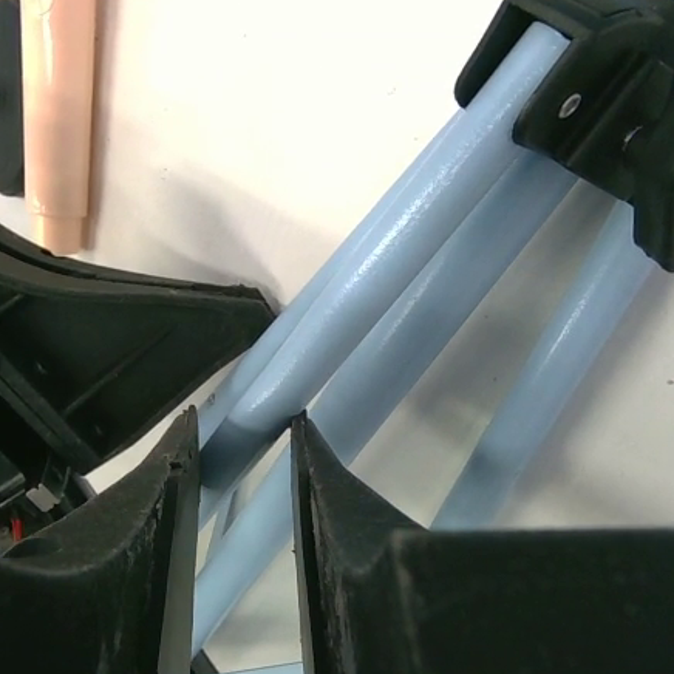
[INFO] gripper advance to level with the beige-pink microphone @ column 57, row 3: 21.6 centimetres
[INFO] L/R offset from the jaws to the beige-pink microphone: Left by 9.2 centimetres
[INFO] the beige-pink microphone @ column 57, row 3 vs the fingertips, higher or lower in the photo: Higher
